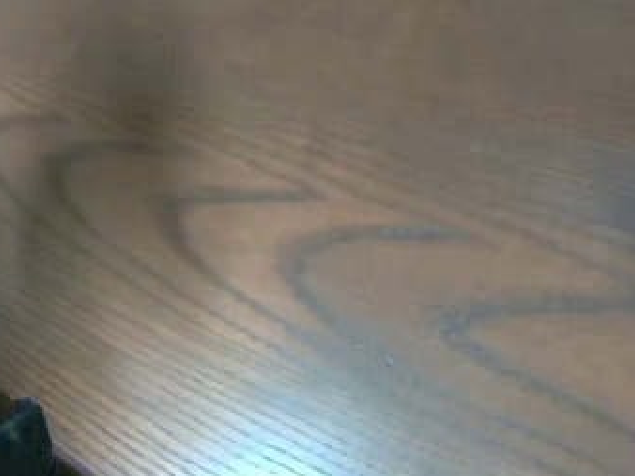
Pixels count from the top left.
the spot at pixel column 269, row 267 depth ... 36 cm
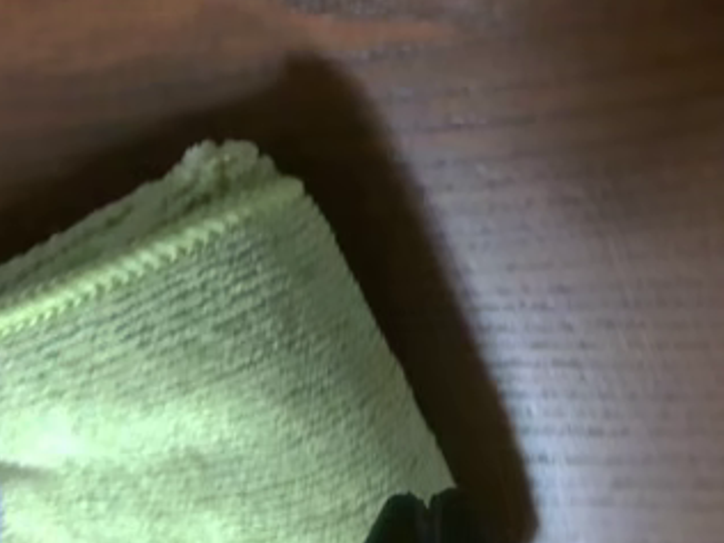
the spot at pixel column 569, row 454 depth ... 15 cm
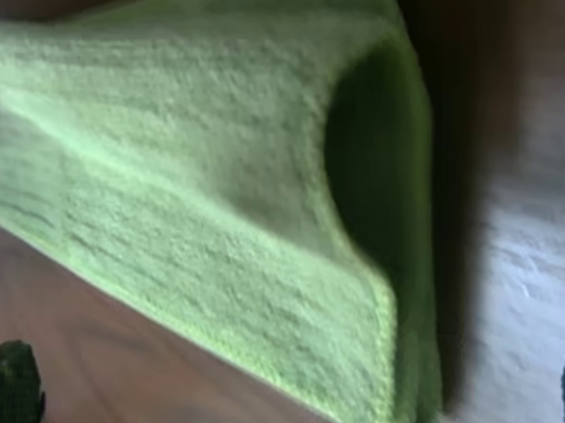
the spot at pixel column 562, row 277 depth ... 9 cm
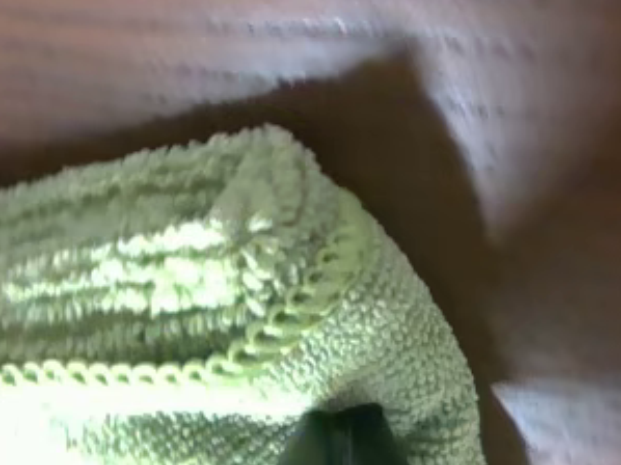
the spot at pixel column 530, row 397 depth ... 9 cm
